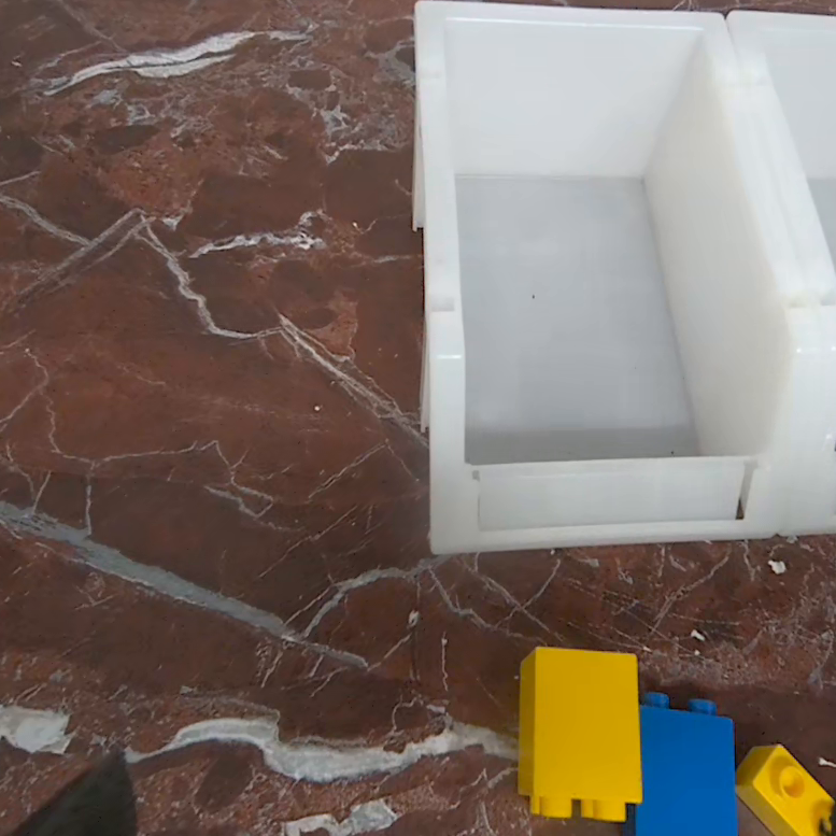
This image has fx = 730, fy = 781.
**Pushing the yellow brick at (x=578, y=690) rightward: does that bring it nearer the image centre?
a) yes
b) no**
b

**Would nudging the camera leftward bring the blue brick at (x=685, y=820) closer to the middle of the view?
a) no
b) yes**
a

